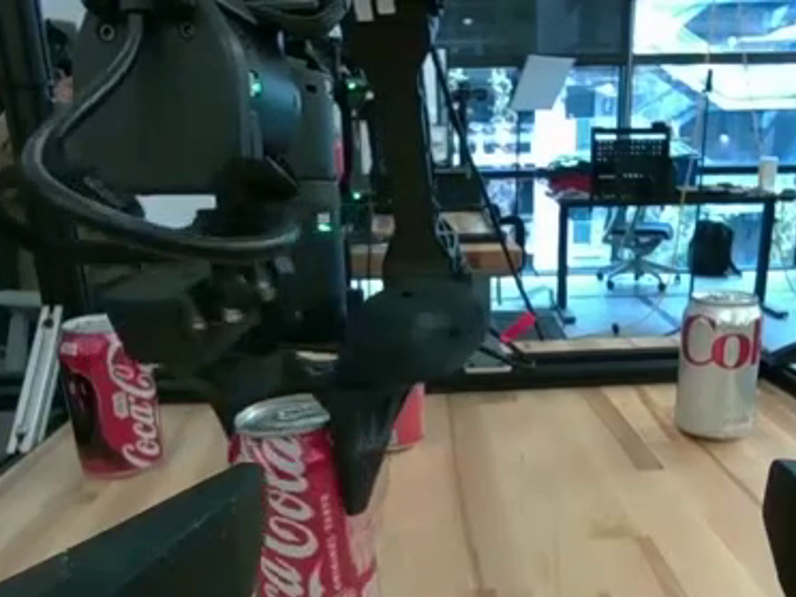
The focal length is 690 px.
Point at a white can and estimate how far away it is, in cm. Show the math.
Pixel: (720, 330)
Endpoints: (714, 438), (724, 293)
Apparent span = √((724 - 714)² + (438 - 293)²) = 145 px
True span ≈ 12.9 cm
Depth = focal length × true span / apparent span = 690 × 12.9 / 145 = 61.4 cm
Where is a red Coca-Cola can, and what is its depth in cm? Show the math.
Pixel: (112, 388)
Endpoints: (96, 316), (127, 473)
Apparent span = √((127 - 96)² + (473 - 316)²) = 160 px
True span ≈ 13.9 cm
Depth = focal length × true span / apparent span = 690 × 13.9 / 160 = 59.9 cm
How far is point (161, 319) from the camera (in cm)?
26.3
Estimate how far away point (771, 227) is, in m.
4.216
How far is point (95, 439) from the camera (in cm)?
59.4
